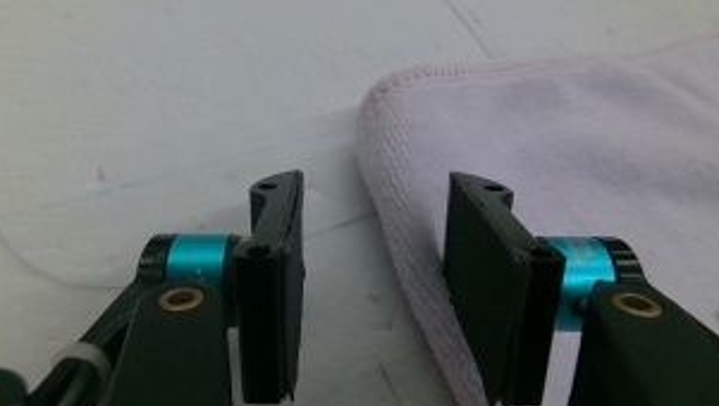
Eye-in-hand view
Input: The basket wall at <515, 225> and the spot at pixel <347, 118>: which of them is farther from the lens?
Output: not in view
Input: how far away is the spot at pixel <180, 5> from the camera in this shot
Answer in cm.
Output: 14.5
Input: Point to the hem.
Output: <409, 251>
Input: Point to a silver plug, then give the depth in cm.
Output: not in the image
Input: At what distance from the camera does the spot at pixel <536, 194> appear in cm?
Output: 12.9
